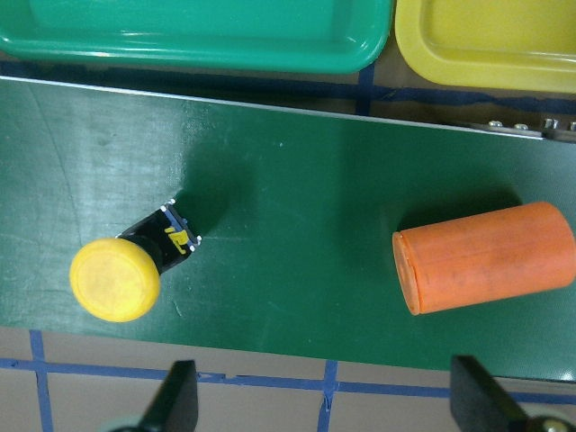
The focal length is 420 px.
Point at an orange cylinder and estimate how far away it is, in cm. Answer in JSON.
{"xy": [517, 251], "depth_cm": 21.4}
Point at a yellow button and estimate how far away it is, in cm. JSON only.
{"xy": [114, 278], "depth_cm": 18.8}
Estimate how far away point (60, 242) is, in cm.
24.7
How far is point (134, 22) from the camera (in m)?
0.273
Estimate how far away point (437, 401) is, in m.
0.360
